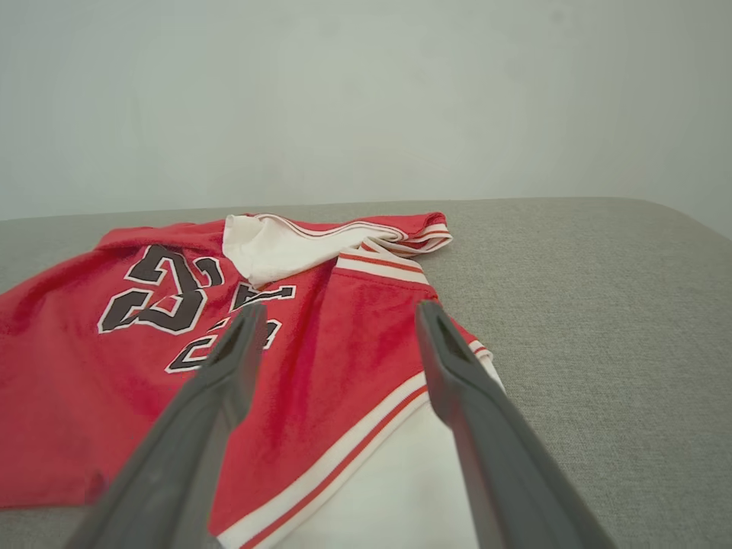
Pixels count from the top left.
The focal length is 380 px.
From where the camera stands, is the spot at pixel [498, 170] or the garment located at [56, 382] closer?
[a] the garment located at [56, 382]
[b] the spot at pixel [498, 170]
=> a
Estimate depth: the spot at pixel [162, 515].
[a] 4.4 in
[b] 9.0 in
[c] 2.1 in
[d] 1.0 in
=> c
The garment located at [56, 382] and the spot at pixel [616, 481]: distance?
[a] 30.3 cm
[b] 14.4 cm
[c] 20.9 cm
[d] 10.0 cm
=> a
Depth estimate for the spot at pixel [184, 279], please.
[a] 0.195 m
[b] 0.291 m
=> b
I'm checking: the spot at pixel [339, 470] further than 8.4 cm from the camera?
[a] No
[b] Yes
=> b
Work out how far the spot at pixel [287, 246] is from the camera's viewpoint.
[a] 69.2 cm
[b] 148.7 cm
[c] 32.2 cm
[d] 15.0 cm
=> c
